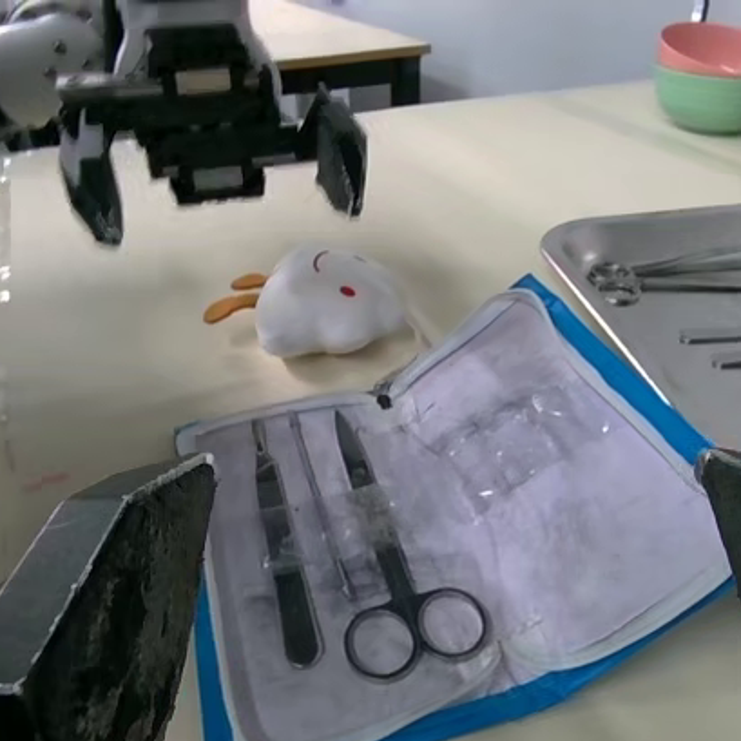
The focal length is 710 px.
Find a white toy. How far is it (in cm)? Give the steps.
Position in the image: (330, 299)
Endpoints: (210, 305), (398, 297)
Apparent span = √((398 - 210)² + (305 - 297)²) = 188 px
Actual span ≈ 9.6 cm
Distance from the camera = focal length × actual span / apparent span = 710 × 9.6 / 188 = 36.3 cm
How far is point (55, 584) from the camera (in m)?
0.062
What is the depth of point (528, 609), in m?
0.211
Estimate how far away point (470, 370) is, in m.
0.300
